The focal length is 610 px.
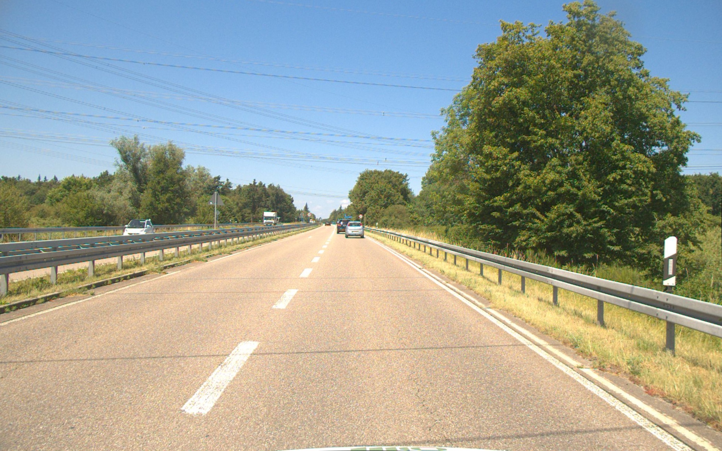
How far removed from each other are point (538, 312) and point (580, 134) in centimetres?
1661

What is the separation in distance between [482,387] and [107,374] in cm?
366

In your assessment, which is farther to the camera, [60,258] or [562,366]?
[60,258]

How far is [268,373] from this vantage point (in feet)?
20.1

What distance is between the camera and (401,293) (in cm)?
1298

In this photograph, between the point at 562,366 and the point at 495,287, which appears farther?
the point at 495,287

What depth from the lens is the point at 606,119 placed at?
2300 cm

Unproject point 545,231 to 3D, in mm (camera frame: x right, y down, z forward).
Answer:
(7025, 370, 23881)

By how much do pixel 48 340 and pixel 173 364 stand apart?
2.27 m

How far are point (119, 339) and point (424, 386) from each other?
13.8 feet

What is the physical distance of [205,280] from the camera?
50.7 ft

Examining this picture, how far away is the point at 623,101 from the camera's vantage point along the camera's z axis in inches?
947

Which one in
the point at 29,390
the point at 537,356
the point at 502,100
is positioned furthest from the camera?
the point at 502,100

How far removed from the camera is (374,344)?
24.7ft

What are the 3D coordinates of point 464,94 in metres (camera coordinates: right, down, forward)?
(5.57, -6.93, 34.69)

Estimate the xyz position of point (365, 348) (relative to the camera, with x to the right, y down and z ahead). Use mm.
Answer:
(-20, 1458, 7359)

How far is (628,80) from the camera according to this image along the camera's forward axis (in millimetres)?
23762

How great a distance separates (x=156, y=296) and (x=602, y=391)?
361 inches

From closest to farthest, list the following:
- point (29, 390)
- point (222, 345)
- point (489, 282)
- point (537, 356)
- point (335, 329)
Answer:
point (29, 390) → point (537, 356) → point (222, 345) → point (335, 329) → point (489, 282)

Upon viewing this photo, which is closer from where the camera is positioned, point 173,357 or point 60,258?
point 173,357

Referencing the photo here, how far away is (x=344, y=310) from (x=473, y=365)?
4.15 meters

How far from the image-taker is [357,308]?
1067cm

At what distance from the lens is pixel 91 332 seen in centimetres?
813
